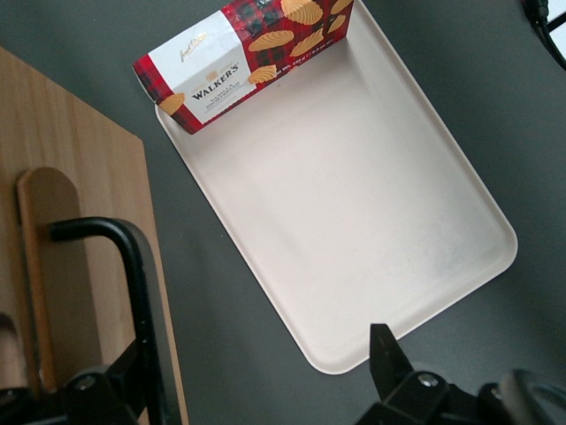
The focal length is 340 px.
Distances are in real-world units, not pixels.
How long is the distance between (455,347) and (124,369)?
14.90 inches

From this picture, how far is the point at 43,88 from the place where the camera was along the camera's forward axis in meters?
0.157

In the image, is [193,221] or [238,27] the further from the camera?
[193,221]

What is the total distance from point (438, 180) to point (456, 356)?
0.200m

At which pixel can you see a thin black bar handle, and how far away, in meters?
(133, 265), 0.122 meters

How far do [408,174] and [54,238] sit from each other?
13.67 inches

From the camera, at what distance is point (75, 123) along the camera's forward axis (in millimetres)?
178

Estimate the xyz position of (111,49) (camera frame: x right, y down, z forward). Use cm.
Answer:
(-20.9, -19.5, 40.2)

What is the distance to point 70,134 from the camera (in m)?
0.170

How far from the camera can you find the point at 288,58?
0.366 metres

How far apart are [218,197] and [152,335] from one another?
0.279m

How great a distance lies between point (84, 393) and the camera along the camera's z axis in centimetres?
9.2

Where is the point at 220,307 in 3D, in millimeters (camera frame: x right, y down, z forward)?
(-76, 108, 388)

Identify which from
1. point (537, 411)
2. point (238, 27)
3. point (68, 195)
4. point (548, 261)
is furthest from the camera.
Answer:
point (548, 261)

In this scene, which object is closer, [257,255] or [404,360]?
[404,360]

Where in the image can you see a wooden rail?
[53,265]

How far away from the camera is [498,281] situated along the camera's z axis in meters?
0.381

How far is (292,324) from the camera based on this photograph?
384mm

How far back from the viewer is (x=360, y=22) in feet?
1.297
